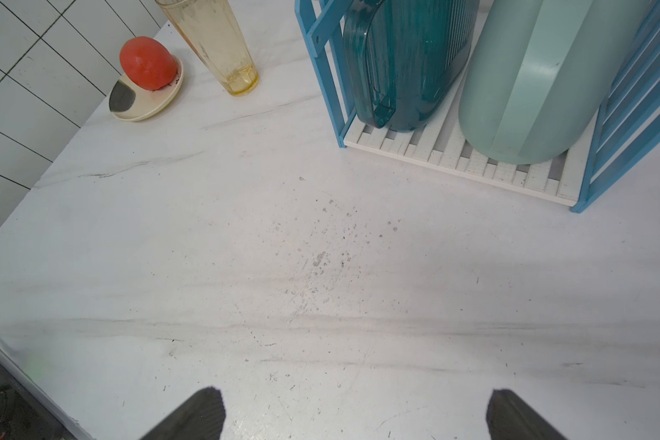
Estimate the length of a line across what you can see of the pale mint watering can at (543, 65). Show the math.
Actual size ≈ 11.6 cm
Opposite edges: (479, 37), (606, 93)
Apparent size = √((606 - 479)² + (93 - 37)²) = 139 px
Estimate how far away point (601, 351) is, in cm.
24.9
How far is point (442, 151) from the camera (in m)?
0.338
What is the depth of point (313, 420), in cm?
27.4
